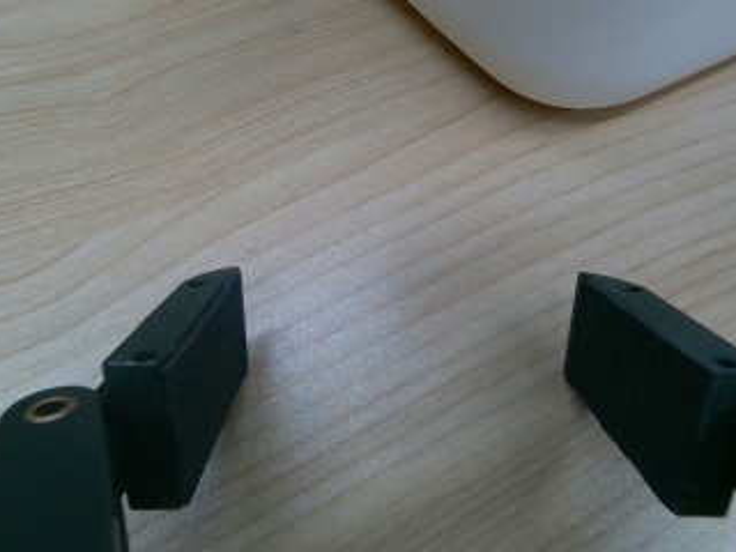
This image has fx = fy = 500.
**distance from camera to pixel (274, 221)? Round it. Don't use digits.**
Twelve centimetres.

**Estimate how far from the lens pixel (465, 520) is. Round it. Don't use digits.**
Nine centimetres.

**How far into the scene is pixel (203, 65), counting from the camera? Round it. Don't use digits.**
Fifteen centimetres.

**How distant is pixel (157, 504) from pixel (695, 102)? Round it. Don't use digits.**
Seventeen centimetres.

